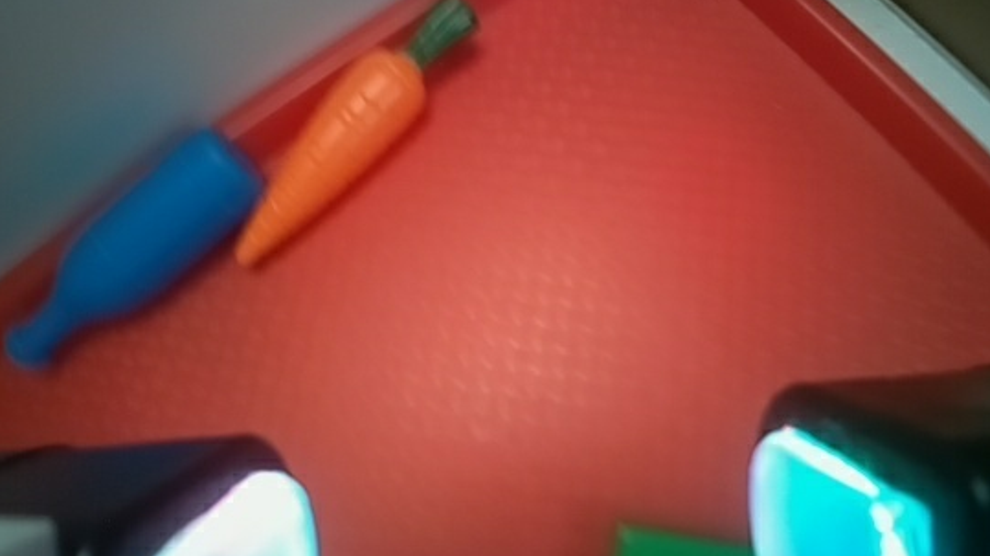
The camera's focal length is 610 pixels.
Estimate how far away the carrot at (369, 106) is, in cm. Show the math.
Real span: about 12.6 cm
Endpoints: (240, 236), (469, 8)
Apparent span = sqrt((469 - 240)^2 + (236 - 8)^2) = 323 px
Depth = focal length * real span / apparent span = 610 * 12.6 / 323 = 23.8 cm
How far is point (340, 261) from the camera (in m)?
0.23
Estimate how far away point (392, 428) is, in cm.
21.7
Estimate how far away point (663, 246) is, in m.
0.23
